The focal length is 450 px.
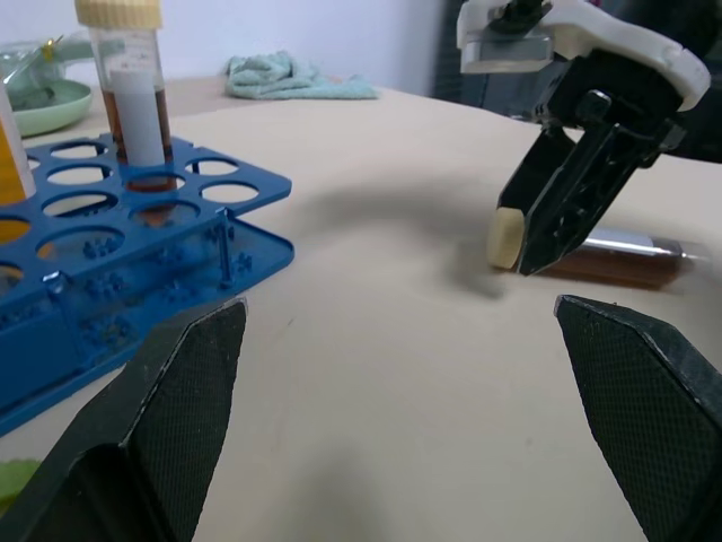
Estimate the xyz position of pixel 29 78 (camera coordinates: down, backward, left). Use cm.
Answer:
(-18.4, -40.2, 30.6)

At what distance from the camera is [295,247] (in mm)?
243

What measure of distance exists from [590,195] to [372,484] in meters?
0.153

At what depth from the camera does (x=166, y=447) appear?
6.2 cm

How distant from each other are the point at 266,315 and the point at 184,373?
130 mm

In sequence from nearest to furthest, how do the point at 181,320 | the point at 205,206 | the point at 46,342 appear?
the point at 181,320, the point at 46,342, the point at 205,206

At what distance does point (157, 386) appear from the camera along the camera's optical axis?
0.202ft

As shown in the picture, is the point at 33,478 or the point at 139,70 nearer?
the point at 33,478

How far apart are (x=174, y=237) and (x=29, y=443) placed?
0.081m

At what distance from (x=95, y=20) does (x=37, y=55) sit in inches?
11.50

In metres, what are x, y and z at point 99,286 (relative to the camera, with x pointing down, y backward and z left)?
(0.004, -0.200, 0.119)

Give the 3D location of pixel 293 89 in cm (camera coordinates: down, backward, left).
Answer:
(-25.8, -60.9, 9.4)

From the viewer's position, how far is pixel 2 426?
0.137m

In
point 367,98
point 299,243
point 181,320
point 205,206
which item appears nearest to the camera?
point 181,320

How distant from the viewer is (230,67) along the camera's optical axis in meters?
0.689

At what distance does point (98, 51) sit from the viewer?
0.641ft

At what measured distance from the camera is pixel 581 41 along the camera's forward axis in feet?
0.626

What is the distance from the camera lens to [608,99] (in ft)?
0.613

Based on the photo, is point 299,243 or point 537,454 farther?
point 299,243

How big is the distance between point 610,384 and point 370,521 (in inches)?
3.00

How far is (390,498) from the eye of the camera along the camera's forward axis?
0.418ft

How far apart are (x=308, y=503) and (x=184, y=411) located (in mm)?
72

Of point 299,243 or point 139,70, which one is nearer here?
point 139,70
